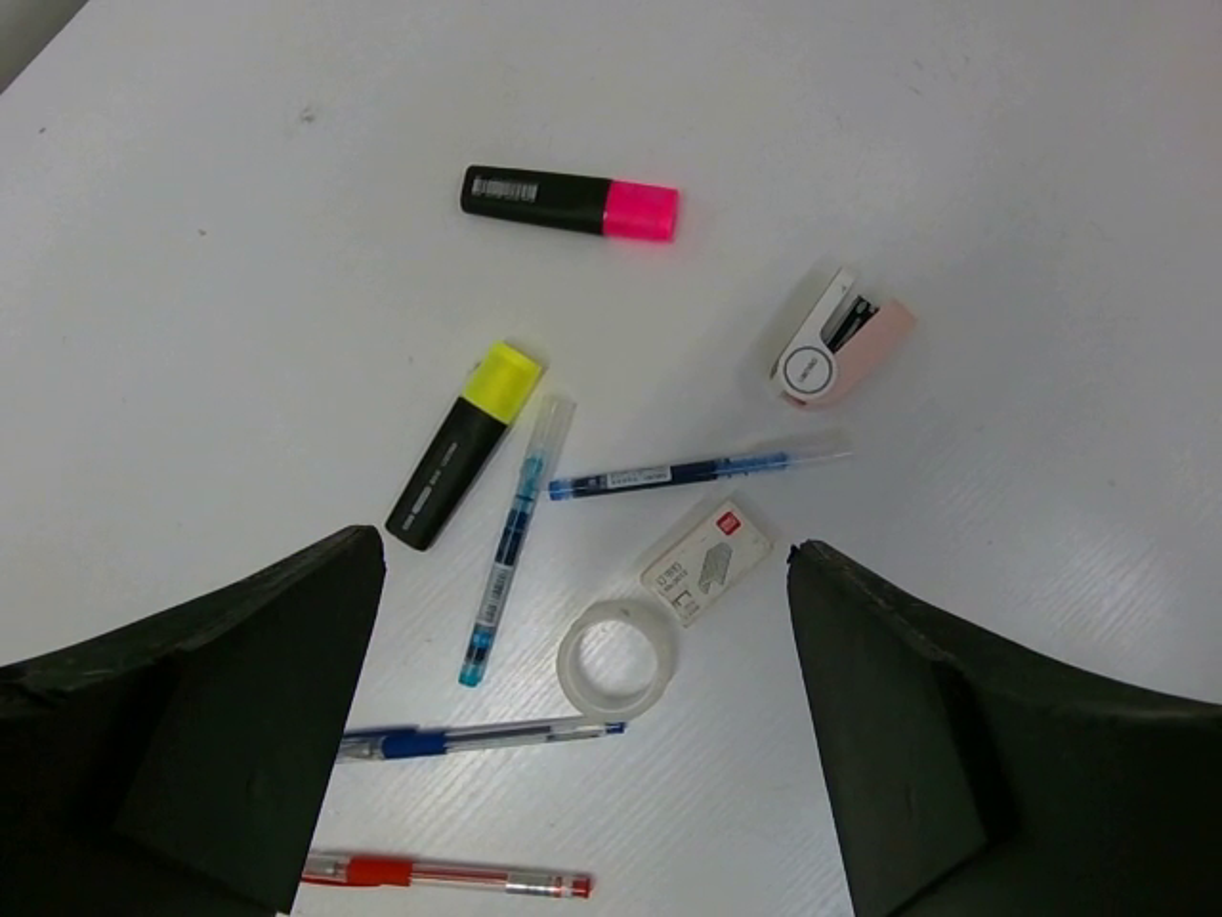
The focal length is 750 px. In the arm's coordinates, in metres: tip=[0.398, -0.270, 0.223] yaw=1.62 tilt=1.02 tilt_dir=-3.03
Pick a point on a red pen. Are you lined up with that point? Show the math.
Red pen: pixel (358, 870)
Going straight down, the gripper lands at: (640, 560)
Gap right in the image: about -0.131 m
Gap up in the image: about -0.145 m
Image right, in the arm's axes = (cos(yaw), sin(yaw)) = (cos(1.62), sin(1.62)) = (-0.049, 0.999)
Image up, in the arm's axes = (-sin(yaw), cos(yaw)) = (-0.999, -0.049)
Move = gap right * image right + gap up * image up = -0.131 * (-0.049, 0.999) + (-0.145) * (-0.999, -0.049) = (0.151, -0.124) m
New position = tip + move = (0.398, -0.270) + (0.151, -0.124) = (0.549, -0.394) m
Length of the move = sqrt(0.151^2 + (-0.124)^2) = 0.195 m
Lined up (within 0.02 m)? 0.195 >= 0.02, so no
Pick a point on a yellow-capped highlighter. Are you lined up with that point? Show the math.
Yellow-capped highlighter: pixel (499, 390)
Going straight down, the gripper lands at: (640, 560)
Gap right in the image: about -0.065 m
Gap up in the image: about 0.078 m
Image right, in the arm's axes = (cos(yaw), sin(yaw)) = (cos(1.62), sin(1.62)) = (-0.049, 0.999)
Image up, in the arm's axes = (-sin(yaw), cos(yaw)) = (-0.999, -0.049)
Move = gap right * image right + gap up * image up = -0.065 * (-0.049, 0.999) + 0.078 * (-0.999, -0.049) = (-0.075, -0.069) m
New position = tip + move = (0.398, -0.270) + (-0.075, -0.069) = (0.323, -0.339) m
Length of the move = sqrt((-0.075)^2 + (-0.069)^2) = 0.102 m
Lined up (within 0.02 m)? 0.102 >= 0.02, so no
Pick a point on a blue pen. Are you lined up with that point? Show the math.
Blue pen: pixel (554, 419)
Going straight down, the gripper lands at: (640, 560)
Gap right in the image: about -0.041 m
Gap up in the image: about 0.067 m
Image right, in the arm's axes = (cos(yaw), sin(yaw)) = (cos(1.62), sin(1.62)) = (-0.049, 0.999)
Image up, in the arm's axes = (-sin(yaw), cos(yaw)) = (-0.999, -0.049)
Move = gap right * image right + gap up * image up = -0.041 * (-0.049, 0.999) + 0.067 * (-0.999, -0.049) = (-0.065, -0.044) m
New position = tip + move = (0.398, -0.270) + (-0.065, -0.044) = (0.333, -0.314) m
Length of the move = sqrt((-0.065)^2 + (-0.044)^2) = 0.078 m
Lined up (within 0.02 m)? 0.078 >= 0.02, so no
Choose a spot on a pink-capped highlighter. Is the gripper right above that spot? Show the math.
Pink-capped highlighter: pixel (541, 199)
Going straight down, the gripper lands at: (640, 560)
Gap right in the image: about -0.047 m
Gap up in the image: about 0.170 m
Image right, in the arm's axes = (cos(yaw), sin(yaw)) = (cos(1.62), sin(1.62)) = (-0.049, 0.999)
Image up, in the arm's axes = (-sin(yaw), cos(yaw)) = (-0.999, -0.049)
Move = gap right * image right + gap up * image up = -0.047 * (-0.049, 0.999) + 0.170 * (-0.999, -0.049) = (-0.168, -0.055) m
New position = tip + move = (0.398, -0.270) + (-0.168, -0.055) = (0.230, -0.325) m
Length of the move = sqrt((-0.168)^2 + (-0.055)^2) = 0.177 m
Lined up (within 0.02 m)? 0.177 >= 0.02, so no
